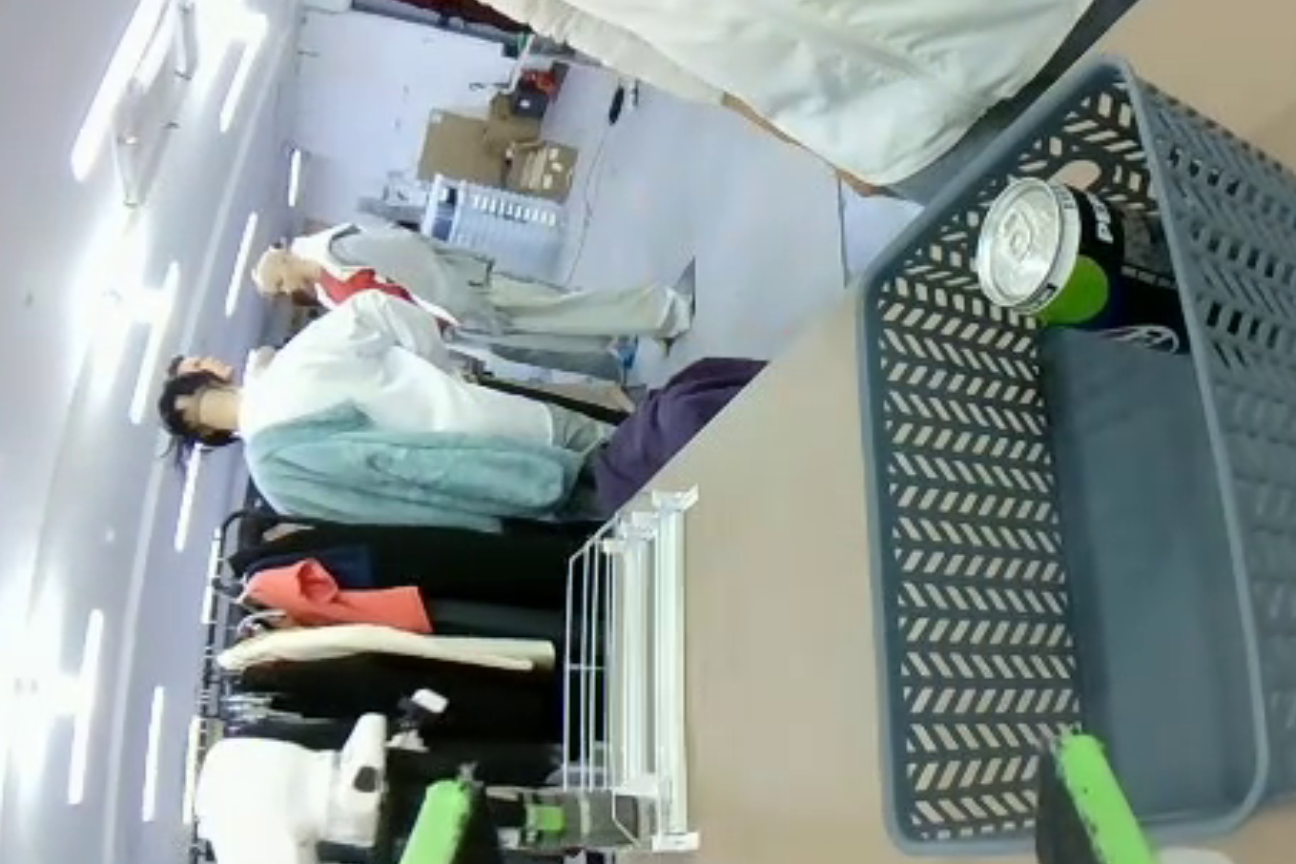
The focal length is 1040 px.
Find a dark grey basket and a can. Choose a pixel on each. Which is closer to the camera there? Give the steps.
Dark grey basket: at (1142, 547), depth: about 50.2 cm
Can: at (1065, 258), depth: about 43.4 cm
Depths: 43.4 < 50.2
Answer: can
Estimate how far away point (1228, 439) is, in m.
0.330
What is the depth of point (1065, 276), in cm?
43.4
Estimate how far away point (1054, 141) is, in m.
0.483
